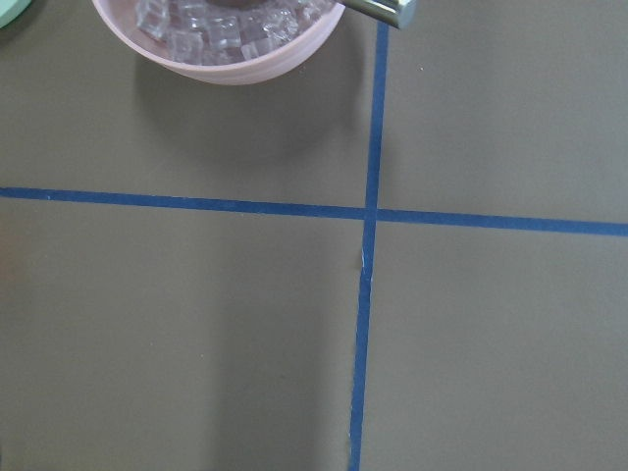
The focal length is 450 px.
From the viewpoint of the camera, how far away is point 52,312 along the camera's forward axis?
401 millimetres

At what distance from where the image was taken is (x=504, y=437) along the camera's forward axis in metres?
0.354

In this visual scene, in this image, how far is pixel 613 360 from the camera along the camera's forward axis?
350mm

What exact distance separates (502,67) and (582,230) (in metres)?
0.148

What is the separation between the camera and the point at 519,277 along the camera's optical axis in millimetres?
362

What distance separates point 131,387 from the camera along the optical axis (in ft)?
1.273

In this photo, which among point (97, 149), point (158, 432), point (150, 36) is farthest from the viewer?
point (97, 149)

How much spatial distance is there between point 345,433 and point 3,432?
0.992 feet

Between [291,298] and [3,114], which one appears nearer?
[291,298]

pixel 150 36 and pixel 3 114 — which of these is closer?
pixel 150 36

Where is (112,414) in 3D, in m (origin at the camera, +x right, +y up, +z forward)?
(-0.173, -0.155, 0.388)

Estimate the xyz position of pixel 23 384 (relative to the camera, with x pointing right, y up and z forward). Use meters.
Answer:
(-0.258, -0.133, 0.399)

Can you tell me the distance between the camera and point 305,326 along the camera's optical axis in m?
0.376

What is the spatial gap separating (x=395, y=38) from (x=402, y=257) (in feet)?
0.612

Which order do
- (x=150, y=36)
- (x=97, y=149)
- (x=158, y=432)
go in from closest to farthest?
(x=150, y=36), (x=158, y=432), (x=97, y=149)

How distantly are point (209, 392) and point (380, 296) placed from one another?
0.539ft

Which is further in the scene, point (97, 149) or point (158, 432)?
point (97, 149)

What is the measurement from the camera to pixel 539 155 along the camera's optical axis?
0.367 m

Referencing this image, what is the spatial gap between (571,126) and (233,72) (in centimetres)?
27.1

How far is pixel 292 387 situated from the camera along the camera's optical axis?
1.227 feet

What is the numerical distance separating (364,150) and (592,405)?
10.59 inches

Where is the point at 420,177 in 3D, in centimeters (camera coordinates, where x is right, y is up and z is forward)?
(8.8, 4.7, 37.5)

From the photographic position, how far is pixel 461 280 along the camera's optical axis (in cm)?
36.6
